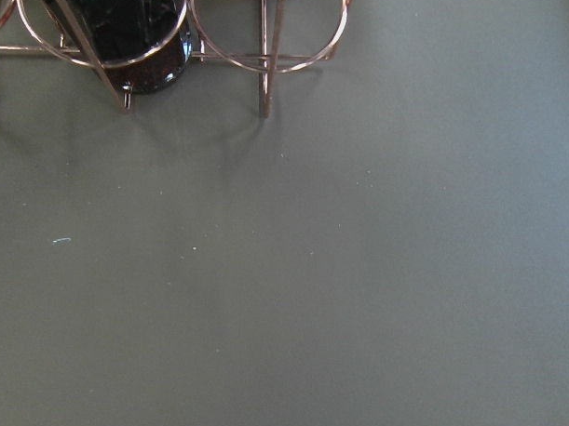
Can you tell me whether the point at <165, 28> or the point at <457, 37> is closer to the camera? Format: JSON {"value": "point at <165, 28>"}
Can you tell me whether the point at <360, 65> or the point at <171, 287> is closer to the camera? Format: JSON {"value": "point at <171, 287>"}
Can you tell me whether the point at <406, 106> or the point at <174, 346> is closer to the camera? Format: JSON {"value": "point at <174, 346>"}
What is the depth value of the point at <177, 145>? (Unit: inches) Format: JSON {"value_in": 11.1}
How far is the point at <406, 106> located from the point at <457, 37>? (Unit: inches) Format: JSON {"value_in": 2.9}
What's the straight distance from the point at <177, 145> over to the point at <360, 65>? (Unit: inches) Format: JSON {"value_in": 5.6}
